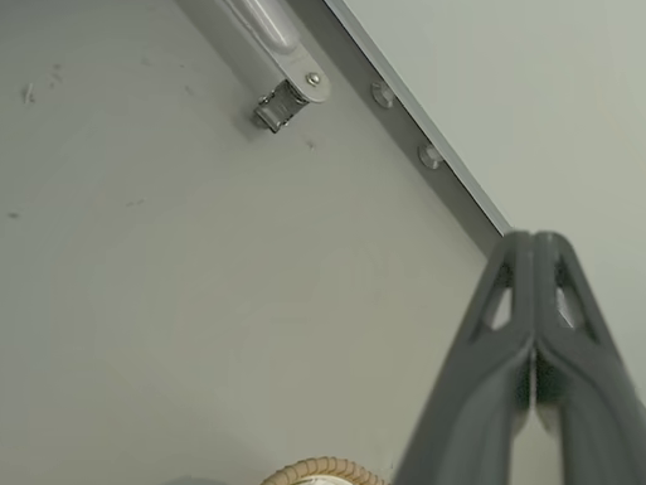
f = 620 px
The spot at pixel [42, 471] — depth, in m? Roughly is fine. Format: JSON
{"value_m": 0.45}
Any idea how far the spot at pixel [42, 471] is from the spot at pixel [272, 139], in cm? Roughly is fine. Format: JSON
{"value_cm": 33}
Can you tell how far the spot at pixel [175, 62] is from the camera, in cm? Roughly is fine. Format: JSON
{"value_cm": 60}
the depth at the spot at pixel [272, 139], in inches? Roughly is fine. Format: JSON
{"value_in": 25}
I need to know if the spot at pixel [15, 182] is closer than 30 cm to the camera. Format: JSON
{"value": false}
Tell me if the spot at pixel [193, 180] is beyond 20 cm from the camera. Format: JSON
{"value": true}
